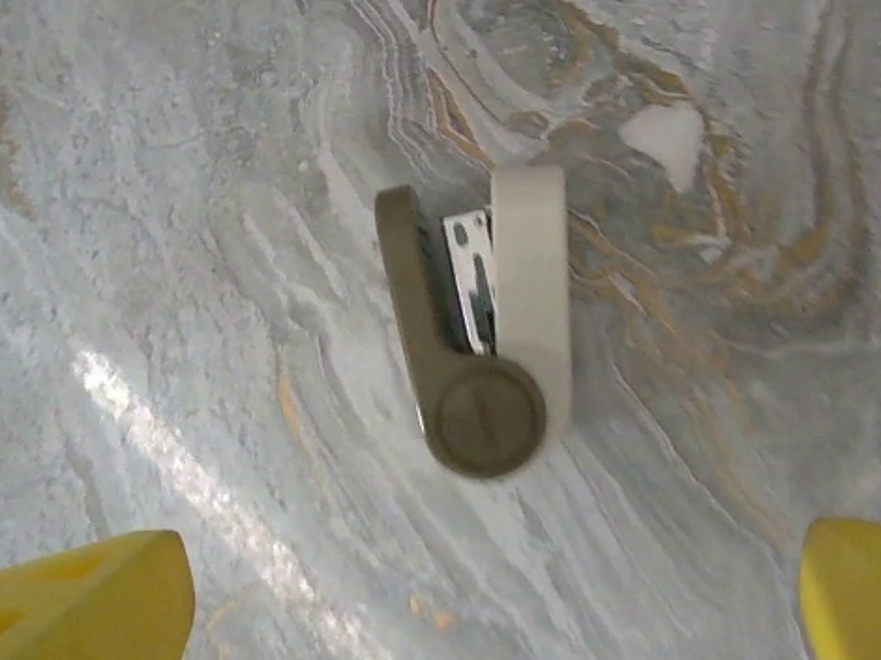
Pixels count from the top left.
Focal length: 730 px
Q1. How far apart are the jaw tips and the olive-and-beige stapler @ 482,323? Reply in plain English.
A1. Right now, the olive-and-beige stapler @ 482,323 is 7.1cm from the gripper tips.

